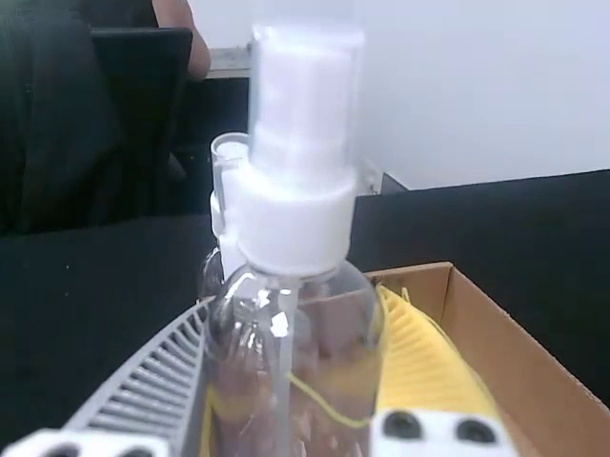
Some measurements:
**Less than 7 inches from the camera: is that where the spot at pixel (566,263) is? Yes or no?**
No.

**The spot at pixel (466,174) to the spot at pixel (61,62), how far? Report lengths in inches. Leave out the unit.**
37.0

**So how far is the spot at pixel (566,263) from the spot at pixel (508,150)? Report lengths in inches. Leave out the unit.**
26.7

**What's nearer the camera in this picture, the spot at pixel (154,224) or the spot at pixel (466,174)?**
spot at pixel (154,224)

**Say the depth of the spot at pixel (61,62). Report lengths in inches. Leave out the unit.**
20.0

